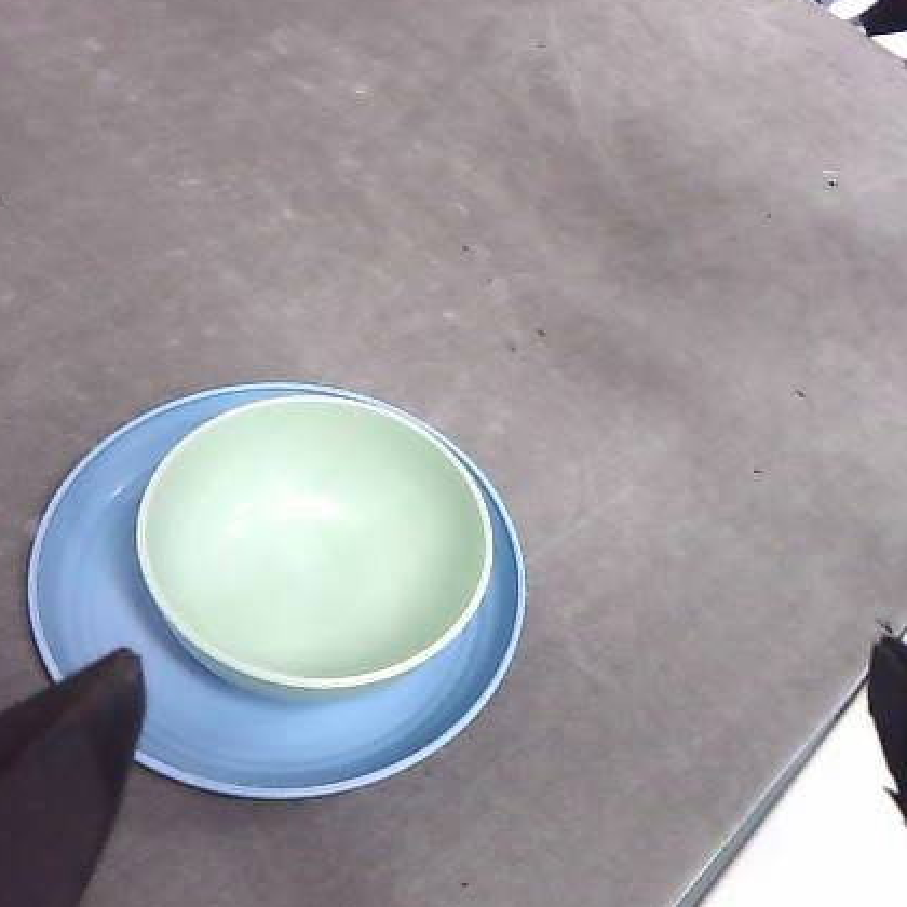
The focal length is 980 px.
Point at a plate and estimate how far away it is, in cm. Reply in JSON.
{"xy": [223, 737], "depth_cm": 38.1}
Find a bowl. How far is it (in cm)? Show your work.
Pixel: (314, 540)
Edges: (137, 545), (491, 545)
Span in the image = 491 − 137 = 354 px
Real span ≈ 14.5 cm
Depth = focal length × real span ÷ span in the image = 980 × 14.5 ÷ 354 = 40.1 cm
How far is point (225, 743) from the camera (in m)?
0.379
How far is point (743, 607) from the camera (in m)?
0.483
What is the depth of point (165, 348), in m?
0.506
